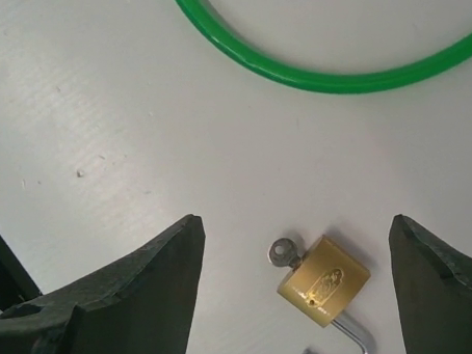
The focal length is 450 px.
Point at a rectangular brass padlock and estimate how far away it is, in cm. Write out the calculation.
Location: (321, 286)
Endpoints: (301, 309), (348, 253)
Size in pixels = √((348 − 301)² + (309 − 253)²) = 73 px
Actual size ≈ 4.6 cm
Distance from the camera = focal length × actual size ÷ size in pixels = 450 × 4.6 ÷ 73 = 28.4 cm
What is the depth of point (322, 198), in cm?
29.3
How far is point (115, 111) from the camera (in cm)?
28.9
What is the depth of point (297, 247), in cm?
29.6
